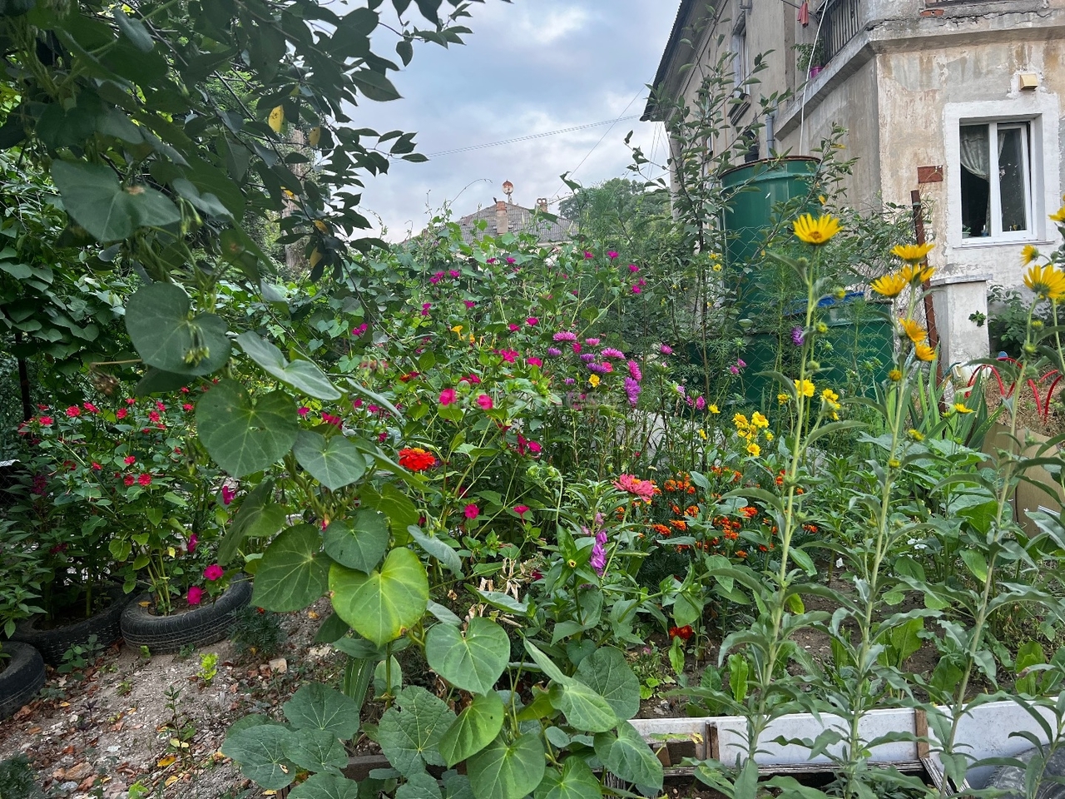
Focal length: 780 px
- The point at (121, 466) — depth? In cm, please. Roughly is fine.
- About 334 centimeters
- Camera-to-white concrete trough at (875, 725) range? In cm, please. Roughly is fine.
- About 242 centimeters
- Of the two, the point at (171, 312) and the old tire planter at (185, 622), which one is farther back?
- The old tire planter at (185, 622)
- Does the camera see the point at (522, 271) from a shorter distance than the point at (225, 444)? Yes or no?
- No
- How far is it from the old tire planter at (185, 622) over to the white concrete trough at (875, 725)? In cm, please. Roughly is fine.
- About 285 centimeters
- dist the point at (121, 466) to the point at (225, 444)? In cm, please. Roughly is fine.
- About 214 centimeters
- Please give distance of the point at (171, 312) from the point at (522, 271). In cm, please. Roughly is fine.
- About 310 centimeters
